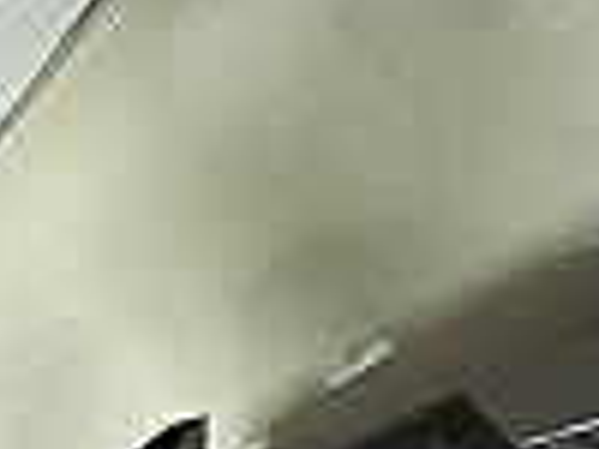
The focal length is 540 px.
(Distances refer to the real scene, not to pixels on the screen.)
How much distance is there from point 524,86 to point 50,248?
887 mm

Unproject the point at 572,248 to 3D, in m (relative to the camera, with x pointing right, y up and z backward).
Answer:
(0.301, -0.026, -0.602)

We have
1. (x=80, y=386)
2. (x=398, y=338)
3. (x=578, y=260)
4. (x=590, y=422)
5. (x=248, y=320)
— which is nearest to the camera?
(x=590, y=422)

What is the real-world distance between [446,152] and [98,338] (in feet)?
2.424

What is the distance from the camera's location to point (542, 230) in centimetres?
61.5

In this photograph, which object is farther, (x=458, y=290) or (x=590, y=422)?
(x=458, y=290)

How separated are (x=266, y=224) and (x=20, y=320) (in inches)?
27.10

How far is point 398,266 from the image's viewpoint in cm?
70.2

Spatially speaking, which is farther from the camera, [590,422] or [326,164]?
[326,164]

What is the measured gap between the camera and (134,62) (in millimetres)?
856

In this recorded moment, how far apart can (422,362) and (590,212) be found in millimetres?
270

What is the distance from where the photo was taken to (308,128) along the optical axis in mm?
737

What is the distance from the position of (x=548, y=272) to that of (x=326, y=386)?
342 mm

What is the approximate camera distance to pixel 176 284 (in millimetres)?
903

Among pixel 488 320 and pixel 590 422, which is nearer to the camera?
pixel 590 422

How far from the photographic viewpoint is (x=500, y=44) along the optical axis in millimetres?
613

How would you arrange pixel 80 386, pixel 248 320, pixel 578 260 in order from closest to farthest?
pixel 578 260 → pixel 248 320 → pixel 80 386

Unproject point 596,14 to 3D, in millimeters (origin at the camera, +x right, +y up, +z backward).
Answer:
(312, 222, -570)

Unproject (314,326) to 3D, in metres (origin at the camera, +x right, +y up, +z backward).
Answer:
(0.021, -0.146, -0.778)

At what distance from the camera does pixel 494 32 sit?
615mm

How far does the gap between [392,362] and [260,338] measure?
0.695ft

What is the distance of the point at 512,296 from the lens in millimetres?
638

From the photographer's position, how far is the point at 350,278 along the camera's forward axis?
2.425ft
